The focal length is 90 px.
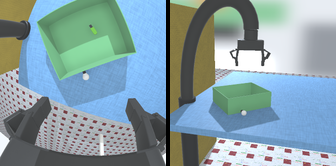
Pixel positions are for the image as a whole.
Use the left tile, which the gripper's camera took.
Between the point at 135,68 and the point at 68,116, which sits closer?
the point at 135,68

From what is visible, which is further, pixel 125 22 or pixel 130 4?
pixel 130 4

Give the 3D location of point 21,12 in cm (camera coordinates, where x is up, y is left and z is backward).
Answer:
(42.1, 39.1, -33.8)

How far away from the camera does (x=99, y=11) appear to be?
0.242 meters

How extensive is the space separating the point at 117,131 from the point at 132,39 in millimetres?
1693

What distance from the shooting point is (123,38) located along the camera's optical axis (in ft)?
0.857

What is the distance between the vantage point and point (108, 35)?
0.882 feet

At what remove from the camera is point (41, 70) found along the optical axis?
35.5 cm

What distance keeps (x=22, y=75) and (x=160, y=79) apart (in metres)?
0.647

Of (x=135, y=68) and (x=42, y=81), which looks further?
(x=42, y=81)

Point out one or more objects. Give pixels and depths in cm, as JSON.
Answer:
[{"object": "bin", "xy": [78, 37], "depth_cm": 28.7}, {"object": "plug", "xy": [93, 29], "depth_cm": 26.1}, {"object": "bulb", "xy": [85, 75], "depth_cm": 31.5}]

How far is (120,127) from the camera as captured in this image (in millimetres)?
1381

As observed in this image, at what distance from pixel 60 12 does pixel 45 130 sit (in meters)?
2.084

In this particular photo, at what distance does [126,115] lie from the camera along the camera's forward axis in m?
0.381

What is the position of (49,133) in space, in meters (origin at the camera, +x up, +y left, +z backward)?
(-1.119, 0.772, -1.724)

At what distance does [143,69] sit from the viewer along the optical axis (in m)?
0.293

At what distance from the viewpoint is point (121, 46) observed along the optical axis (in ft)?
0.906

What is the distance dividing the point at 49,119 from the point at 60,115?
29.2 centimetres
